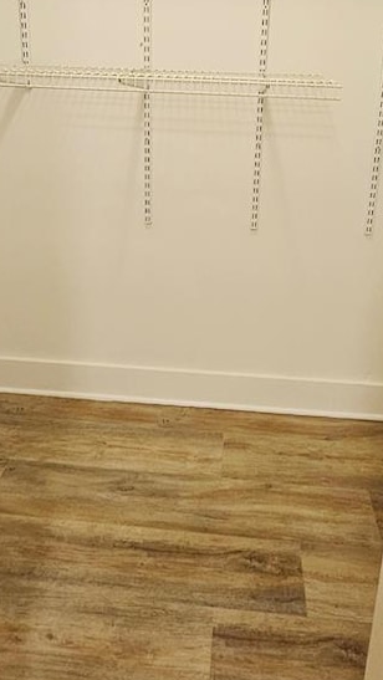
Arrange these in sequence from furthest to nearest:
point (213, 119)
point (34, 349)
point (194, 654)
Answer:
point (34, 349) → point (213, 119) → point (194, 654)

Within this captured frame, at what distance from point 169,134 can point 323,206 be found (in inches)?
25.8

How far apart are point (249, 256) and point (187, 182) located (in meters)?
0.39

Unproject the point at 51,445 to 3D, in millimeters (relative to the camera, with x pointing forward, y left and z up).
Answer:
(2331, 536, -370)

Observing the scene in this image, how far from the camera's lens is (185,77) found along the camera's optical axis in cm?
190

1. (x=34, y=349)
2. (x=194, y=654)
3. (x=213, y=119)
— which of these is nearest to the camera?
(x=194, y=654)

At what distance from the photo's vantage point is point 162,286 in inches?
91.7

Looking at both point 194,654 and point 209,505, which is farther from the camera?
point 209,505

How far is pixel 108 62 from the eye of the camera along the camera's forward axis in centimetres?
190

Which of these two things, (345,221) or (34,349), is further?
(34,349)

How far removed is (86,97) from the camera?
77.3 inches

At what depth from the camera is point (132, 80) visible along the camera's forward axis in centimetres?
190

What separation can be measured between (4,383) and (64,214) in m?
0.83

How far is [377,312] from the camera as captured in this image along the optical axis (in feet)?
7.53

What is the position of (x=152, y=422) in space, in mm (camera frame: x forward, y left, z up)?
(2455, 160, -300)

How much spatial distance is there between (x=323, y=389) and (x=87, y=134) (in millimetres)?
1414

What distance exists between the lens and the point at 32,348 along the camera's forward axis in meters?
2.51

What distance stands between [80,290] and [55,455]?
24.7 inches

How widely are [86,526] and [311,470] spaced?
2.68 ft

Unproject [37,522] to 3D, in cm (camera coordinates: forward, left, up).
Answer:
(201, 49, -55)

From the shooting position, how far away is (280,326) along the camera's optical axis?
2.36m

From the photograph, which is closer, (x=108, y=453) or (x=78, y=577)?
(x=78, y=577)

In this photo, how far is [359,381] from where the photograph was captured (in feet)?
8.00
